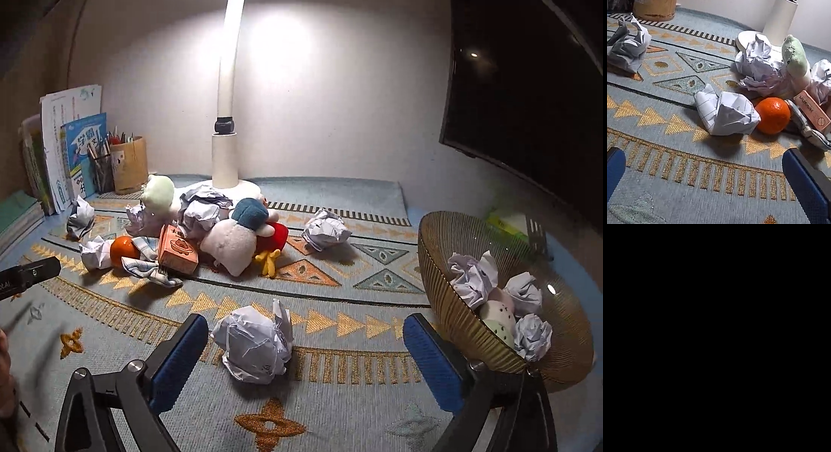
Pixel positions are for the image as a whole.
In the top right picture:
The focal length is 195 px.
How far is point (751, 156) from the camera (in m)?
0.176
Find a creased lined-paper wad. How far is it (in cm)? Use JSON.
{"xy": [726, 113], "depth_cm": 16.3}
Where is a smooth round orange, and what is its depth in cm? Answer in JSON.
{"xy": [772, 115], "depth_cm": 18.6}
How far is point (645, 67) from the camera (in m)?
0.248
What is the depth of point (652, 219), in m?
0.114
